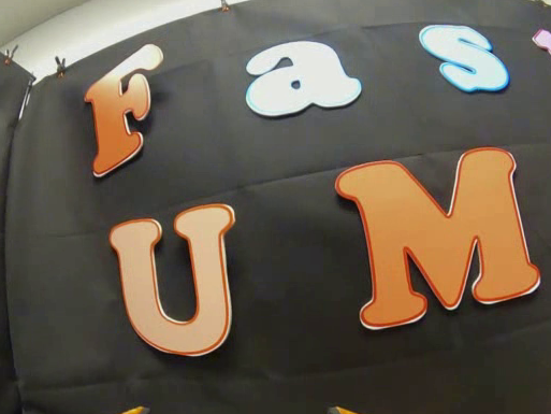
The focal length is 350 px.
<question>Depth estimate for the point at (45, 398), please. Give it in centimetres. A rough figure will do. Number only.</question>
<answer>55</answer>
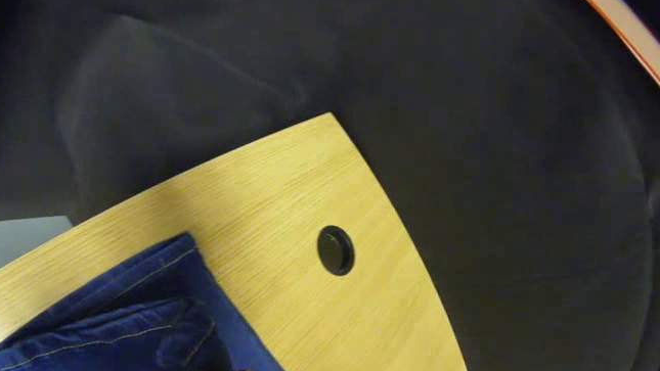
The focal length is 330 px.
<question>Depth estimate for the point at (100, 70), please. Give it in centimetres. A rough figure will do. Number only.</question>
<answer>44</answer>
